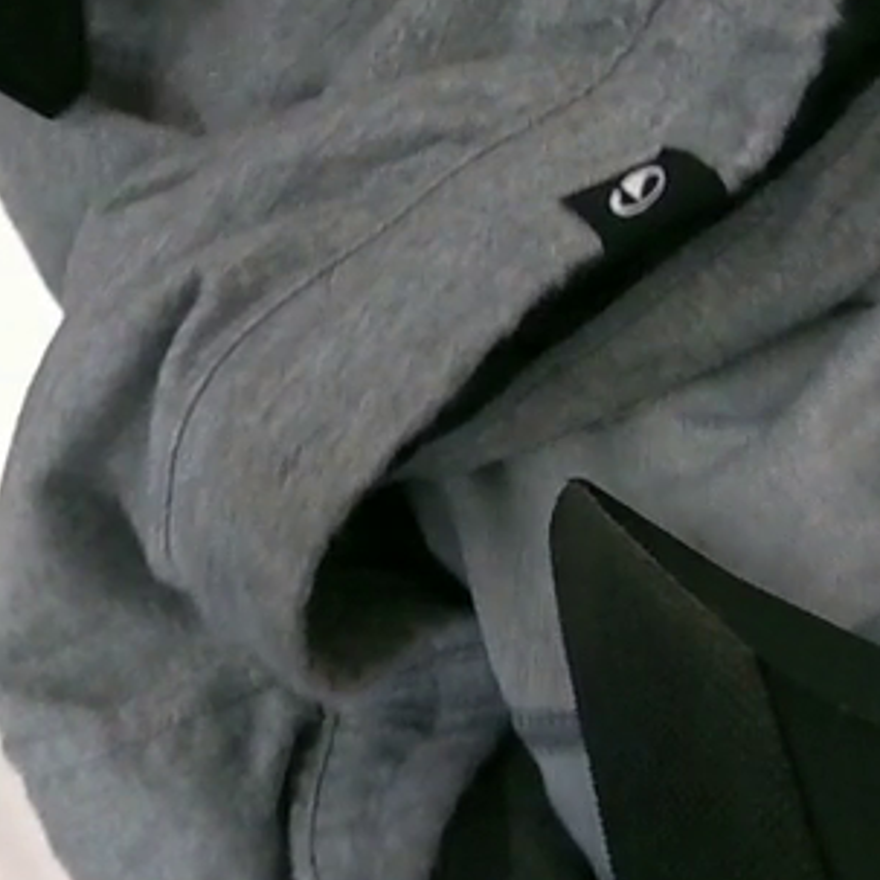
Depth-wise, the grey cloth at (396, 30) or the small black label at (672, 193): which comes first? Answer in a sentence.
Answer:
Of the grey cloth at (396, 30) and the small black label at (672, 193), the shallower in depth is the small black label.
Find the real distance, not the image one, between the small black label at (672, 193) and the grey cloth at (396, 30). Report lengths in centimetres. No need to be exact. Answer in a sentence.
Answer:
Measured point to point, the small black label at (672, 193) and the grey cloth at (396, 30) are 7 centimetres apart.
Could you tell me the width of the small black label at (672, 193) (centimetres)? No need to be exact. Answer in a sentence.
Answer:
The span of the small black label at (672, 193) from edge to edge is 1 centimetre.
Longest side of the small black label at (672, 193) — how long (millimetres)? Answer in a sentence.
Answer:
The actual length of the small black label at (672, 193) is close to 17 millimetres.
